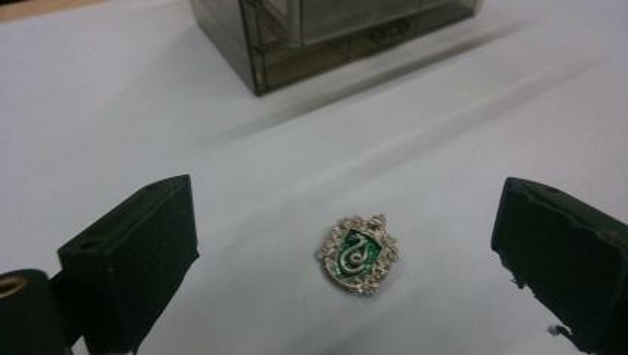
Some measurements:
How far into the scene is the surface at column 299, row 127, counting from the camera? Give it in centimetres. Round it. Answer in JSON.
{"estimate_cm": 22}
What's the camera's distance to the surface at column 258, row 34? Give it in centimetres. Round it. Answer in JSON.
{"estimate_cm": 20}
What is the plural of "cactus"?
The plural of "cactus" is "cacti" or "cactuses".
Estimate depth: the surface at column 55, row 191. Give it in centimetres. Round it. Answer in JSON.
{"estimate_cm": 19}
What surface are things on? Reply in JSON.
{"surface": "smooth white tabletop"}
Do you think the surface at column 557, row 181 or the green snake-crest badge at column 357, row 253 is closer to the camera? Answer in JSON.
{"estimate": "green snake-crest badge at column 357, row 253"}
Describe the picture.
A small silver and green crest with a snake design lies between two dark gripper fingers, with a translucent grey box behind it.
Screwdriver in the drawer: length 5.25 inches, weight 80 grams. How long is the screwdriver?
The screwdriver is 5.25 inches long.
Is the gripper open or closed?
The gripper is open, with its fingers spread apart.
